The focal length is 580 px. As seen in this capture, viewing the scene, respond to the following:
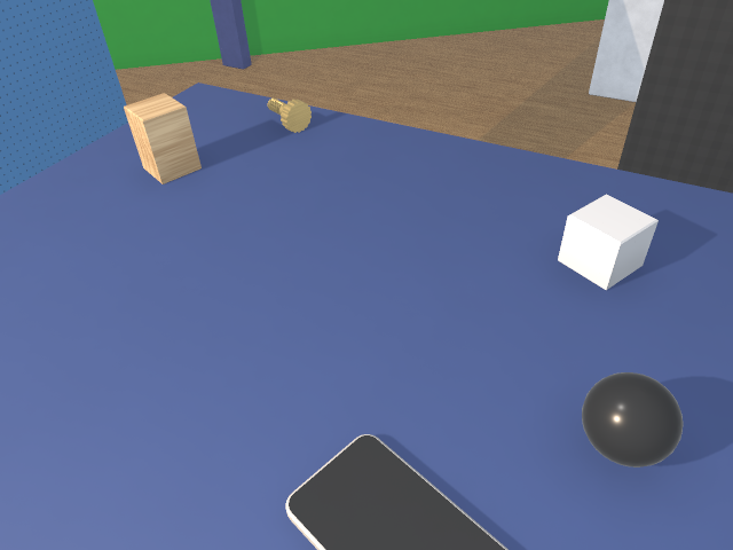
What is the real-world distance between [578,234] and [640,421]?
193 millimetres

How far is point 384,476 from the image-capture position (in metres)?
0.359

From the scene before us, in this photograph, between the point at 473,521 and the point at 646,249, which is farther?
the point at 646,249

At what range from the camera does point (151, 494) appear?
364 millimetres

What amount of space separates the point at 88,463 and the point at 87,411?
44 mm

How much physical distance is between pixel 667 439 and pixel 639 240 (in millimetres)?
193

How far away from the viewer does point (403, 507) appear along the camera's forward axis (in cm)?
34.3

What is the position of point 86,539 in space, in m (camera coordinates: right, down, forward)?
(-0.166, 0.156, 0.344)

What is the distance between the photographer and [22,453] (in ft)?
1.281

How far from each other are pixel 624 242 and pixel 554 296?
0.069 meters

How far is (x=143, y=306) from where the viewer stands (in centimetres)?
49.5

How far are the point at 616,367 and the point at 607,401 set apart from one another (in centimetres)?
9.1

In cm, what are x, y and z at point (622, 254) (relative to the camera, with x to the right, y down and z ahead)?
(20.6, -1.6, 46.8)

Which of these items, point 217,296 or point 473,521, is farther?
point 217,296

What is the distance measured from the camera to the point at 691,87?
1.271 meters

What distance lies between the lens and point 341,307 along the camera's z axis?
48.4 centimetres

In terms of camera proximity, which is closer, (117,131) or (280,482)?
(280,482)

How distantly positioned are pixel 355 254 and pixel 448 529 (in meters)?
0.268

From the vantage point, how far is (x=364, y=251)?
1.770 feet

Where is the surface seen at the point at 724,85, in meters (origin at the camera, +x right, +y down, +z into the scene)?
(0.761, -0.403, 1.238)

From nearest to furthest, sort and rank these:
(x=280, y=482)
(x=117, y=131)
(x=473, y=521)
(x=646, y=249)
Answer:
(x=473, y=521) → (x=280, y=482) → (x=646, y=249) → (x=117, y=131)

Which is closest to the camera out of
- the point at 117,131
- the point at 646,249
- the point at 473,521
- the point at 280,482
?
the point at 473,521

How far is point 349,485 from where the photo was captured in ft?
1.165
